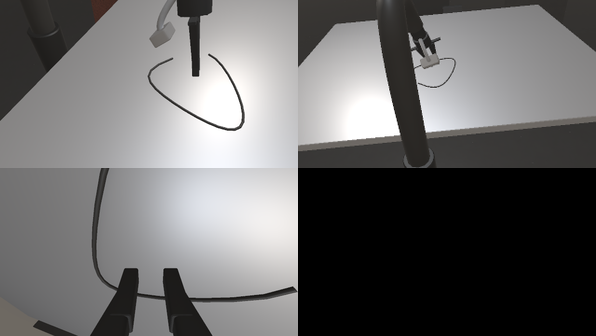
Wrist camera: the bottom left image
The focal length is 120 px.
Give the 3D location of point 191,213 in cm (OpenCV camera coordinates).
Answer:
(3.4, -3.1, 9.9)

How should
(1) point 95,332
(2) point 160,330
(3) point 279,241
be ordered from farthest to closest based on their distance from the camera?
(2) point 160,330, (3) point 279,241, (1) point 95,332

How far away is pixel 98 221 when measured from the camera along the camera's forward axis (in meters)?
0.13

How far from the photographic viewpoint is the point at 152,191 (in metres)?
0.10

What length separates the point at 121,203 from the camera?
0.11m

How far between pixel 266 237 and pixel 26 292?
602 millimetres

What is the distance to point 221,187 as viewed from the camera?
0.271ft

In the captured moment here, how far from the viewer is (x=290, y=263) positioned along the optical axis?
10.2 cm

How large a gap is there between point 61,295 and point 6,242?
167mm

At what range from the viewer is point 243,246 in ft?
0.34

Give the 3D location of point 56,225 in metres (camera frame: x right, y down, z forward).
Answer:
(-0.114, -0.033, 0.154)

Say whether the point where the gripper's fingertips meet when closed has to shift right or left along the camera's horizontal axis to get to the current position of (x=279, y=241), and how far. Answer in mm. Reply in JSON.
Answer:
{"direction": "right", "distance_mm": 98}

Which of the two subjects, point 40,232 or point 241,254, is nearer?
point 241,254

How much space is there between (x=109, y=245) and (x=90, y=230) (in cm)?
2.7

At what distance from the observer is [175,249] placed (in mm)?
126

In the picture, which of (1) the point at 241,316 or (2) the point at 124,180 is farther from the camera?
(1) the point at 241,316

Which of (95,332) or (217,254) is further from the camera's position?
(217,254)

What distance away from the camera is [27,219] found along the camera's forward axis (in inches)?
6.38

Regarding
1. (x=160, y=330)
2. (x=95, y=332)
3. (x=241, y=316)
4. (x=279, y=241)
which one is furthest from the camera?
(x=160, y=330)

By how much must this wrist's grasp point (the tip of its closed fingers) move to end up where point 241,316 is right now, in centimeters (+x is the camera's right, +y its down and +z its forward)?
(12.2, 6.9, 7.2)

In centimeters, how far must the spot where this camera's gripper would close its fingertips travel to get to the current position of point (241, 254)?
8.3

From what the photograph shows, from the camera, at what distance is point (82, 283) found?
0.24 m

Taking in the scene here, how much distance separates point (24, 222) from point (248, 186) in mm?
250

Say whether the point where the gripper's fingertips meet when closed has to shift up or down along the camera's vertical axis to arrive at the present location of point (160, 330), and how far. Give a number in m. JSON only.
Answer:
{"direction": "down", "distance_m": 0.157}

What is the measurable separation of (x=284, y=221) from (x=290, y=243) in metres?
0.02

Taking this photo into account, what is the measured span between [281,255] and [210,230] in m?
0.06

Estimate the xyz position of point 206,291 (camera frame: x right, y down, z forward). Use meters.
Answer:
(0.071, 0.048, 0.152)
